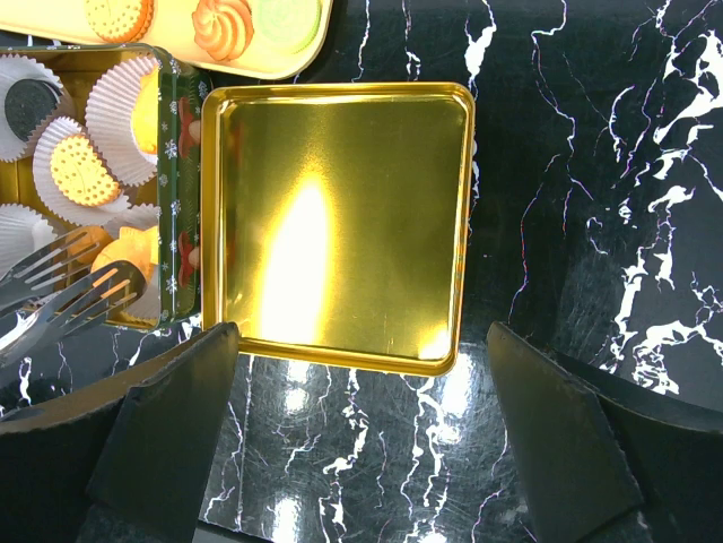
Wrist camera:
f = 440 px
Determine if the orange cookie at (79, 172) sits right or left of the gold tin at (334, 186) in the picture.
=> Left.
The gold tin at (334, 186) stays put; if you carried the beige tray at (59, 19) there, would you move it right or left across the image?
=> Right.
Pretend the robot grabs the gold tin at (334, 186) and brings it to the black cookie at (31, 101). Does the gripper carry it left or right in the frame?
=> Left.
